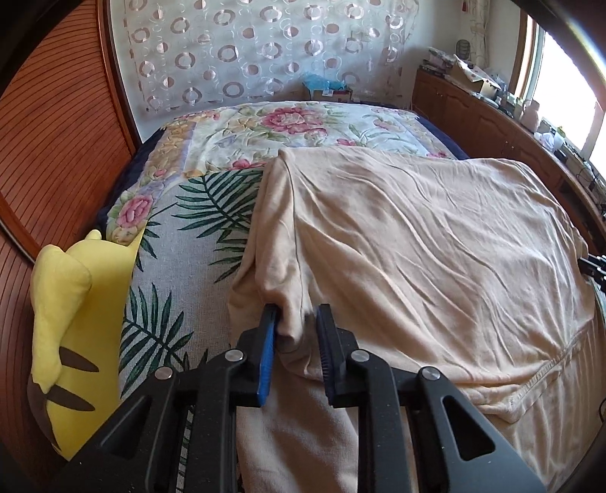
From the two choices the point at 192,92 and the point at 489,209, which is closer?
the point at 489,209

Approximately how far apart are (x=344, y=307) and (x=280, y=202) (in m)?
0.08

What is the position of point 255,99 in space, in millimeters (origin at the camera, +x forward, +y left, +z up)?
(1439, 310, 1150)

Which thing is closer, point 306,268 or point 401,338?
point 401,338

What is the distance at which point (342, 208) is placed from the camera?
153 mm

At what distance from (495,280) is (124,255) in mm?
446

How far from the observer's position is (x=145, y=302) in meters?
0.13

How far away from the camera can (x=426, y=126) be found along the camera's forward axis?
0.97 m

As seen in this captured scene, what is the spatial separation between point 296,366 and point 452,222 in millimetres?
162

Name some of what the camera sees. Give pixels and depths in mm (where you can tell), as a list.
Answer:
- peach shirt [416, 243]: 145 mm
- bed [211, 243]: 156 mm
- yellow plush toy [71, 326]

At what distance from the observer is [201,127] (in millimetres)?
790

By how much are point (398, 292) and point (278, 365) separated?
0.07m

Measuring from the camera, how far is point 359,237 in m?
0.14

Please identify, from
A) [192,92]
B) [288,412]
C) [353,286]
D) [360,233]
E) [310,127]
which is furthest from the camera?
[192,92]

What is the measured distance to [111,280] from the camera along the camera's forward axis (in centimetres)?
24.3

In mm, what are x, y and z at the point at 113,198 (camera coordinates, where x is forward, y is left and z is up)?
(485, 506, 156)

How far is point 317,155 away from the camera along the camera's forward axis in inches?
7.64

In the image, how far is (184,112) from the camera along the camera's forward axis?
1.38 m
